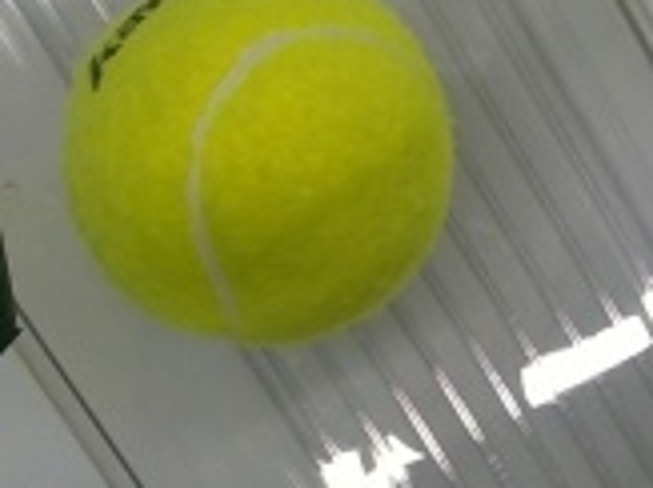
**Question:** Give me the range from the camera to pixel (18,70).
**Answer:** 7.7 in

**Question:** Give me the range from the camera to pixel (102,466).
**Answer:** 8.3 in

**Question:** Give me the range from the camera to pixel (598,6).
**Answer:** 7.1 in

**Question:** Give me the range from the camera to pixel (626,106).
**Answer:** 7.2 in

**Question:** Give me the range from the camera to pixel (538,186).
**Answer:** 7.4 in

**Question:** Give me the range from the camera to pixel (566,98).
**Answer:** 7.3 in

